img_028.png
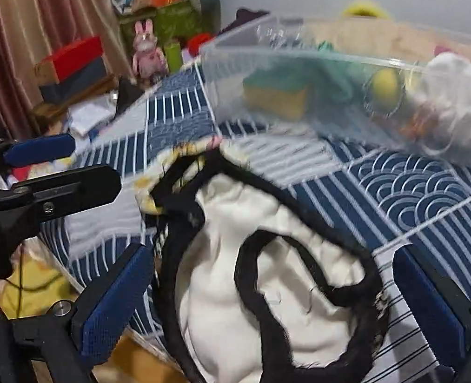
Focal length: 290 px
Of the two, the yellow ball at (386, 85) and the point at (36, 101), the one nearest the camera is the yellow ball at (386, 85).
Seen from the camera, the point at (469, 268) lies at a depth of 111 mm.
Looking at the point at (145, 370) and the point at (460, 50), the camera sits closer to the point at (145, 370).
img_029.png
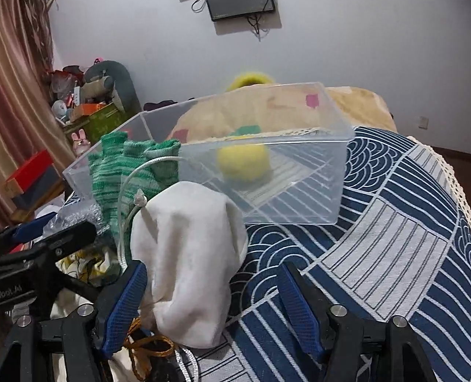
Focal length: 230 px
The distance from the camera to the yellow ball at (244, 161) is 138 mm.
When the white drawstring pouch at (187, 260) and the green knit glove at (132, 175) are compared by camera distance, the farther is the green knit glove.
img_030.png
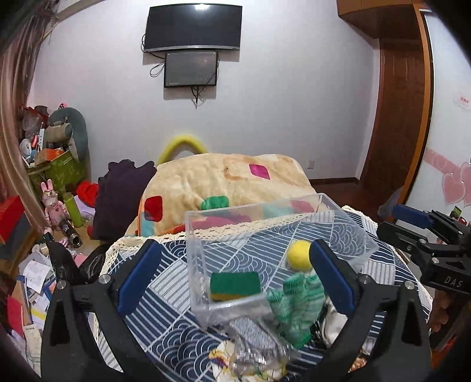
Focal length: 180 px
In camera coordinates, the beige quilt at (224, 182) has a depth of 664 mm.
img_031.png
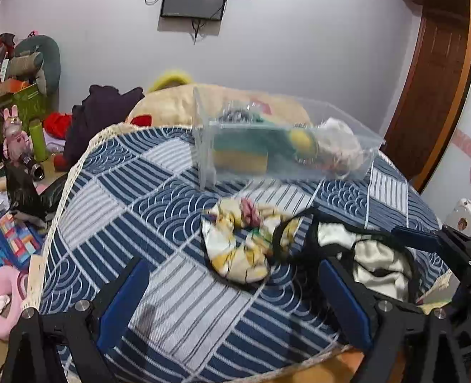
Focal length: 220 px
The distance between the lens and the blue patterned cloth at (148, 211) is 205 mm.
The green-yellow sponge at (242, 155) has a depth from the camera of 228 mm.
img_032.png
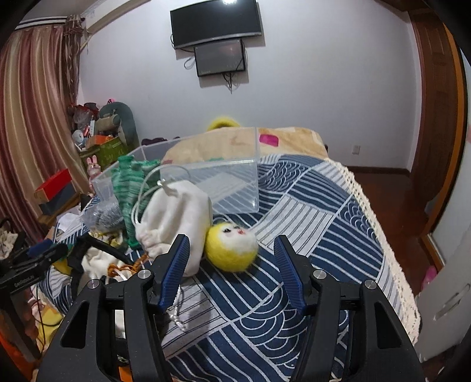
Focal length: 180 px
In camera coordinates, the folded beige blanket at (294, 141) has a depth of 739 mm.
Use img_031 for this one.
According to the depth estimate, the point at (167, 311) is 131 mm from the camera.
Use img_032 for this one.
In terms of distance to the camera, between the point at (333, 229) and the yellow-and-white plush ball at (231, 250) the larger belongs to the point at (333, 229).
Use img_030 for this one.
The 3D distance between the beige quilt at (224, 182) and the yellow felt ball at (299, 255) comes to 461 mm.
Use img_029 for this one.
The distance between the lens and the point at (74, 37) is 1258 mm.
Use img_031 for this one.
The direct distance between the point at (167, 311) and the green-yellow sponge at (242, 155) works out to 163 mm.
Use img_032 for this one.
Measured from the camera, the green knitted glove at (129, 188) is 188 mm away.
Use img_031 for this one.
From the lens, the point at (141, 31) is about 1078 mm away.
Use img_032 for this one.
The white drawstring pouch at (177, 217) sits 150 mm from the camera.
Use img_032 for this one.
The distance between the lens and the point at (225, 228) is 153 mm.
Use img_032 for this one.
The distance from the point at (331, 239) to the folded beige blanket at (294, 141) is 673 mm.
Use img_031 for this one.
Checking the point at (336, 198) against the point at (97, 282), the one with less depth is the point at (97, 282).
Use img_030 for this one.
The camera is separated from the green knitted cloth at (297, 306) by 139 mm.
